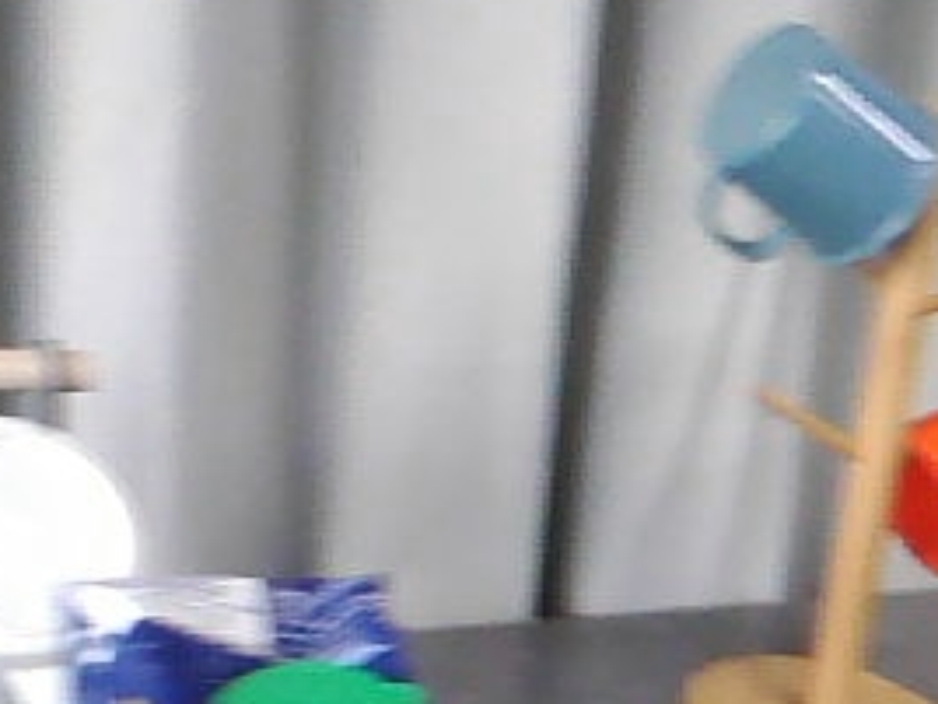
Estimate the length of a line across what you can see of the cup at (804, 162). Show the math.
True size: about 9.1 cm
Edges: (715, 99), (904, 233)
Size in pixels = sqrt((904 - 715)^2 + (233 - 99)^2) = 232 px
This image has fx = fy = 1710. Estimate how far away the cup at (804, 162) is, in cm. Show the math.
Distance = focal length * true size / size in pixels = 1710 * 9.1 / 232 = 67.1 cm
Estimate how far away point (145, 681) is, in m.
0.303
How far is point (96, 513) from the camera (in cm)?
48.5
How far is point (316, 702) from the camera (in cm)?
30.7
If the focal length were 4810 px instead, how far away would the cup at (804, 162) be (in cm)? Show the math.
Distance = focal length * true size / size in pixels = 4810 * 9.1 / 232 = 188.7 cm
